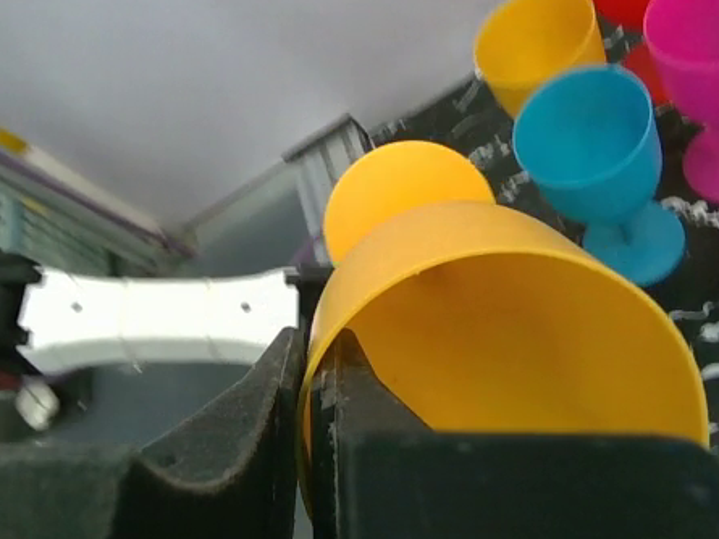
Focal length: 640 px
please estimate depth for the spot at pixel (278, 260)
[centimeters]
70.1
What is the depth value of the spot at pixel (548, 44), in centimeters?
47.2
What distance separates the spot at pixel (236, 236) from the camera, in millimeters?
754
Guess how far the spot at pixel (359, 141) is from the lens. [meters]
0.715
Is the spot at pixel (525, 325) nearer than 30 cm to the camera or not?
Yes.
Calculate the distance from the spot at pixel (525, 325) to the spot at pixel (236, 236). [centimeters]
62.2
